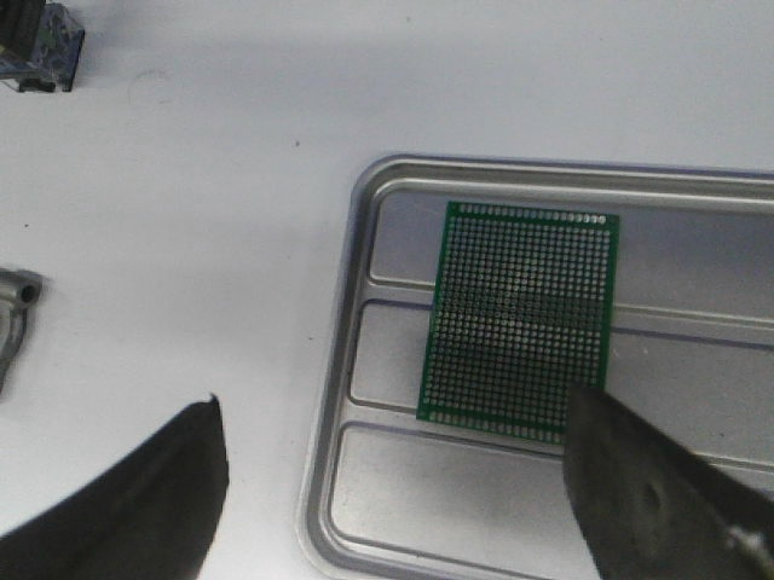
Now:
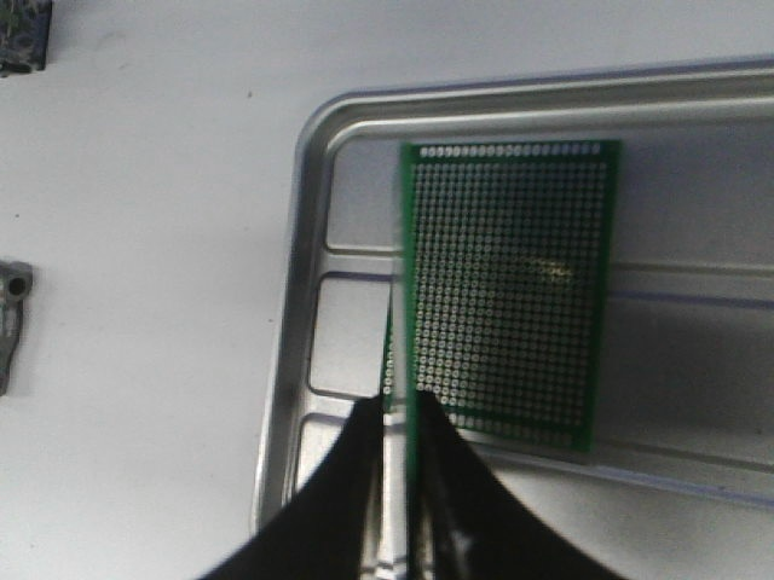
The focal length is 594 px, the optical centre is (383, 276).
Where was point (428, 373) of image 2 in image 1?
[464, 387]
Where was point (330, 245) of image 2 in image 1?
[374, 277]
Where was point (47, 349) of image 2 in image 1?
[54, 360]
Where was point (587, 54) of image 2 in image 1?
[592, 150]
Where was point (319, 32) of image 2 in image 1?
[368, 100]
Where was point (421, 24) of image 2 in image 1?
[459, 108]
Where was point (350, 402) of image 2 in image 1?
[389, 412]
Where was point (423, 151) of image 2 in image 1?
[462, 207]
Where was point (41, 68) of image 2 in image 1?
[68, 89]
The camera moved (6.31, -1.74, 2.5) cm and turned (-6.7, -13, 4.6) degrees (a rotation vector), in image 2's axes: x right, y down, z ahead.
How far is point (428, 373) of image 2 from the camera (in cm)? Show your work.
In image 1: (464, 387)
Lens distortion: small
Corrected for the turn = (464, 387) rotated by (6.7, 13, -4.6) degrees = (612, 308)
Shift in x = 612 - 428 = 184 px
Pixels from centre = 612 - 383 = 229 px
Depth = (focal length × move right - pixels from centre × move ahead) / shift = (594 × 6.31 - 229 × 2.5) / 184 = (3748.14 - 572.5) / 184 = 3175.64 / 184 = 17.3 cm
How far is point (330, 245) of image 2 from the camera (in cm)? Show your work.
In image 1: (374, 277)
Lens distortion: small
Corrected for the turn = (374, 277) rotated by (6.7, 13, -4.6) degrees = (508, 201)
Shift in x = 508 - 330 = 178 px
Pixels from centre = 508 - 383 = 125 px
Depth = (focal length × move right - pixels from centre × move ahead) / shift = (594 × 6.31 - 125 × 2.5) / 178 = (3748.14 - 312.5) / 178 = 3435.64 / 178 = 19.3 cm
